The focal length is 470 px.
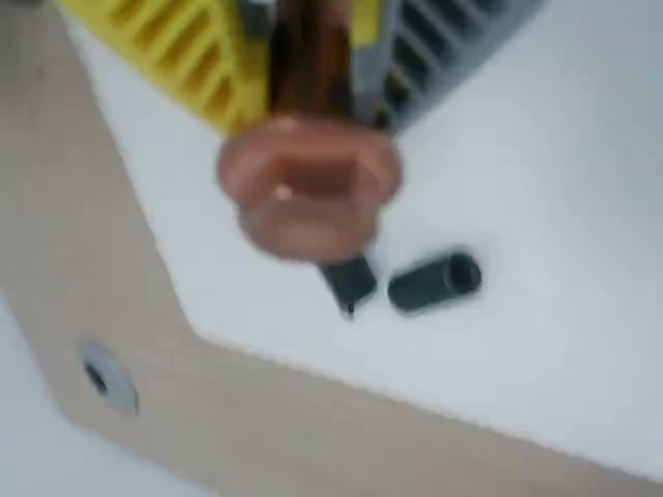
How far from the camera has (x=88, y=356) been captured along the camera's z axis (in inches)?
8.68

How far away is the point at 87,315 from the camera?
8.28 inches

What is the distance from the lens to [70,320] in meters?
0.217

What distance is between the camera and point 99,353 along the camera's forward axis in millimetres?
216

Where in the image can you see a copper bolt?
[312, 191]
